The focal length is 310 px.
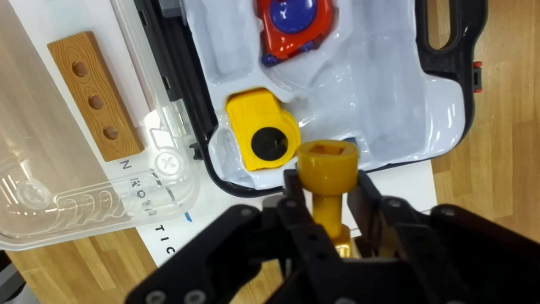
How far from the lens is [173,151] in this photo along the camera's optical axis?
316 mm

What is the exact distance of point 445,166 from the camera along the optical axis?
0.440 meters

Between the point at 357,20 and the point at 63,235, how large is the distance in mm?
348

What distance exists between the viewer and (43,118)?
30.9 cm

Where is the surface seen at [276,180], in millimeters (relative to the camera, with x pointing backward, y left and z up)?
(-270, -5, -23)

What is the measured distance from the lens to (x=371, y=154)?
0.261 metres

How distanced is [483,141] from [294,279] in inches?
17.51

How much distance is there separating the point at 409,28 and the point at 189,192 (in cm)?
25.5

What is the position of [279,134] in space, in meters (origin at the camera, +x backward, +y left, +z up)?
(-0.253, -0.007, 0.016)

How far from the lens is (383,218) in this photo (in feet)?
0.396

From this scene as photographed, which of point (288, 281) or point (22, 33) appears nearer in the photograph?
point (288, 281)

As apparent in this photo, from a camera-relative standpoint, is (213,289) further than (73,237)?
No

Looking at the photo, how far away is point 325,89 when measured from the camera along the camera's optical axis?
0.899ft

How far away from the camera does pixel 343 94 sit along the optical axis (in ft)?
0.908

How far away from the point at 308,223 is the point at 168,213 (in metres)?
0.248

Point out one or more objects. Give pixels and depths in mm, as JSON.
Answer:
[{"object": "tool case", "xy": [188, 67], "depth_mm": 246}]

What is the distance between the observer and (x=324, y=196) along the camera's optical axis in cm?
15.0

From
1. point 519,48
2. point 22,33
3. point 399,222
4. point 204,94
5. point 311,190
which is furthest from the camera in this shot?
point 519,48
